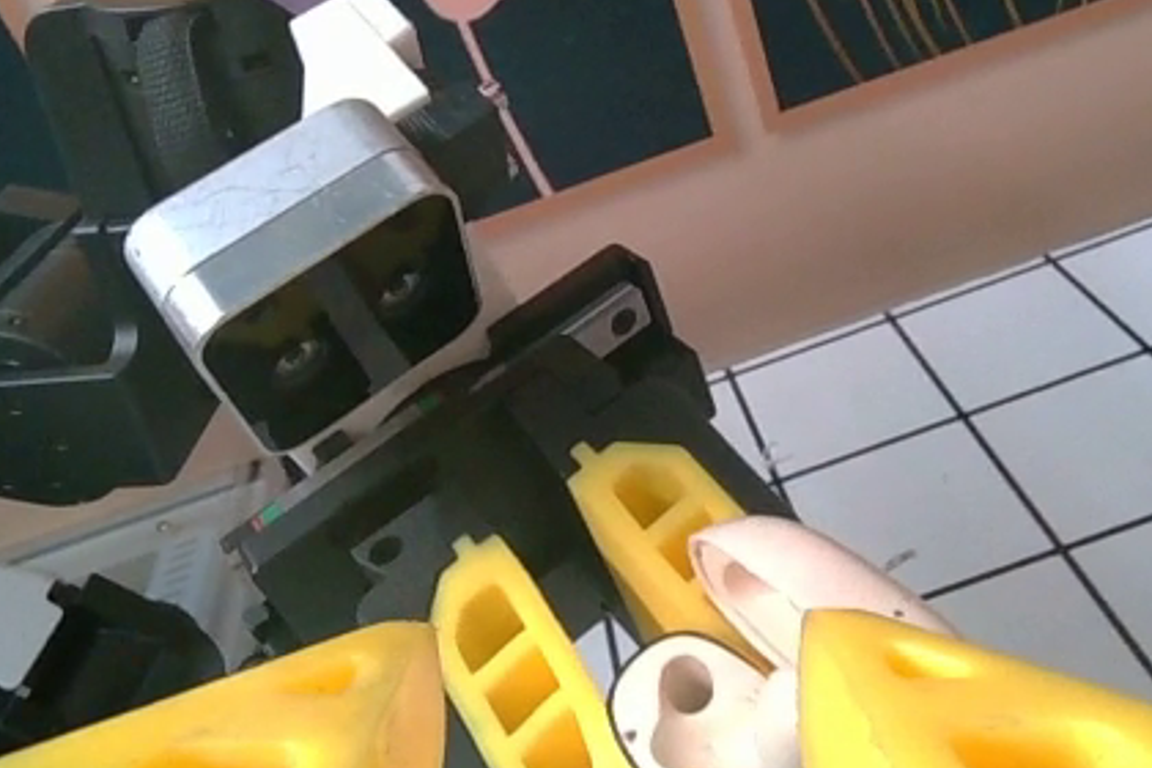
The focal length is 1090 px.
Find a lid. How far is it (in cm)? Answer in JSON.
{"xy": [766, 569], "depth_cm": 14.4}
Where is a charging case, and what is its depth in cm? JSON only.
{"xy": [706, 725], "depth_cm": 14.8}
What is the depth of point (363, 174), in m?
0.148
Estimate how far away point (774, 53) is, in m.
0.647
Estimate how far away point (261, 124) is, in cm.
21.8
